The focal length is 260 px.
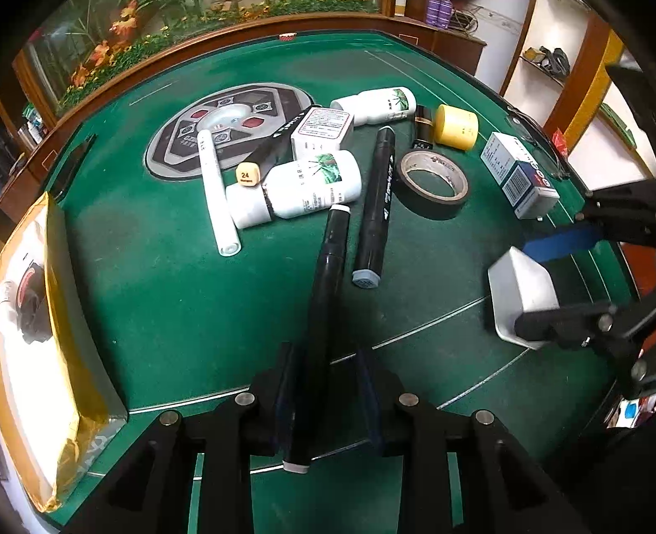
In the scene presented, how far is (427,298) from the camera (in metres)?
0.137

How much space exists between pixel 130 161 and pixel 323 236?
247 mm

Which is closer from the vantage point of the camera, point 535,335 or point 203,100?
point 535,335

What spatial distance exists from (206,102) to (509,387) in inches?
16.15

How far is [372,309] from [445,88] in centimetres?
34.9

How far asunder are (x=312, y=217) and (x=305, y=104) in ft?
0.510

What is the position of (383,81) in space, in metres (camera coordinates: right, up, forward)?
(0.073, 0.247, 0.269)

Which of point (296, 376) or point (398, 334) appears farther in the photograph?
point (398, 334)

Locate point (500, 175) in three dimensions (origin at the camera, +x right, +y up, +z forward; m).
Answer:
(0.150, 0.082, 0.177)

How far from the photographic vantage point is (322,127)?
156mm

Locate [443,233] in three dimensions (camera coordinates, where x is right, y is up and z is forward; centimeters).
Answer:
(7.7, 2.3, 15.7)

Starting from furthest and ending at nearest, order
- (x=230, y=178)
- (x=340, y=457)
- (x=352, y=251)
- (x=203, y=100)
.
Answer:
(x=203, y=100) > (x=230, y=178) > (x=352, y=251) > (x=340, y=457)

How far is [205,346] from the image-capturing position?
0.124m

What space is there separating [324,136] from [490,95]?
0.348 meters

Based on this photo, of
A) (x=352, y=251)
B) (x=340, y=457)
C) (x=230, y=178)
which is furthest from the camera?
(x=230, y=178)

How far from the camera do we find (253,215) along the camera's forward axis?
141 mm

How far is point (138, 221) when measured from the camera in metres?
0.165

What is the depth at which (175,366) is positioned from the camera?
11.8 centimetres

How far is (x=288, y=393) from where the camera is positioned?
0.273ft

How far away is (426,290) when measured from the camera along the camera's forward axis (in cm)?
13.9

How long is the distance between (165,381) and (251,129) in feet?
0.711

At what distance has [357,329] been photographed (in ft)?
0.425

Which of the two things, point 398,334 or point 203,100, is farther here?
point 203,100
